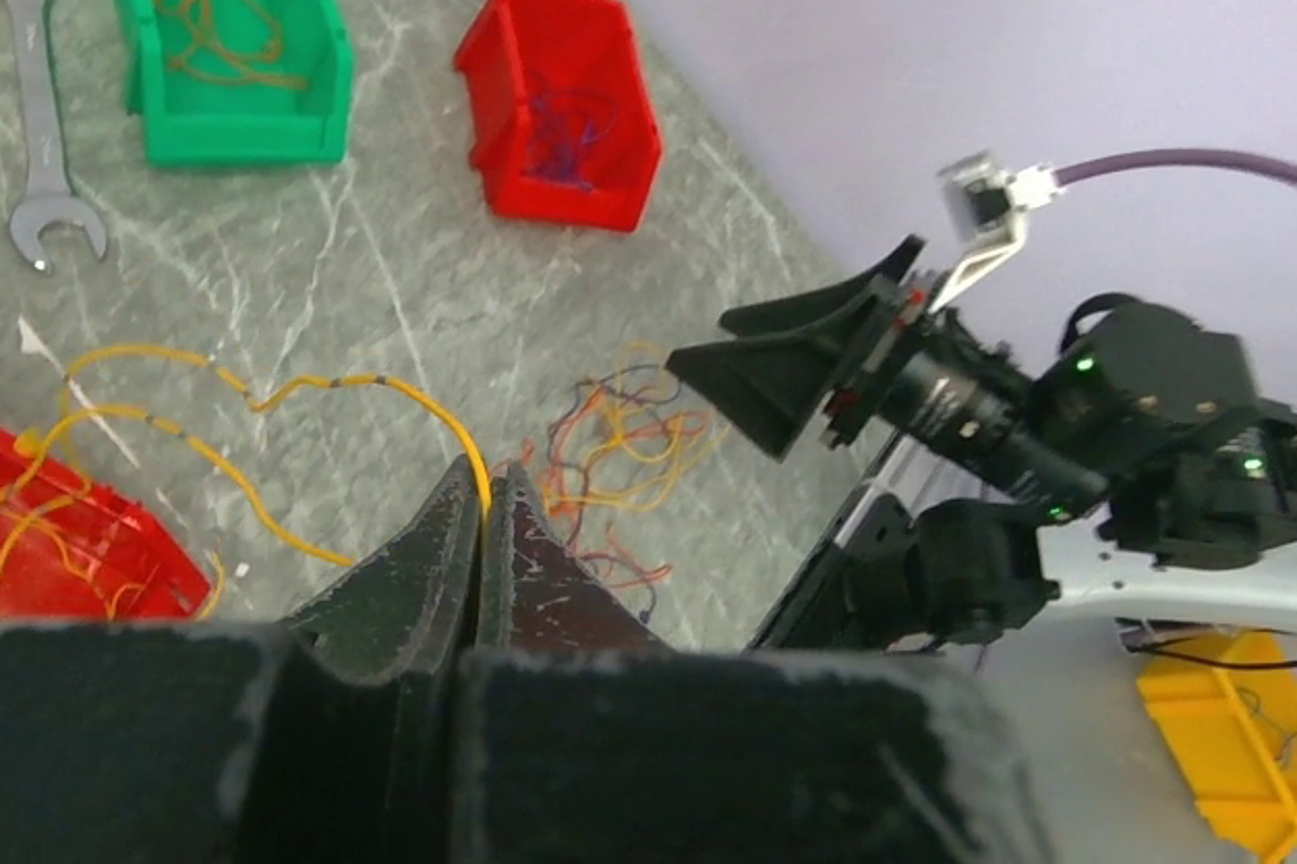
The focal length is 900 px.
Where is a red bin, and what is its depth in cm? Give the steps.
Pixel: (568, 139)
Edge pixels: (467, 85), (650, 108)
Size in the image = √((650 − 467)² + (108 − 85)²) = 184 px
Real size ≈ 13.8 cm
Depth = focal length × real size ÷ size in the image = 900 × 13.8 ÷ 184 = 67.5 cm
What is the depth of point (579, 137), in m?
0.703
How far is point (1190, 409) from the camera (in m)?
0.355
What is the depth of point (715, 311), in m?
0.732
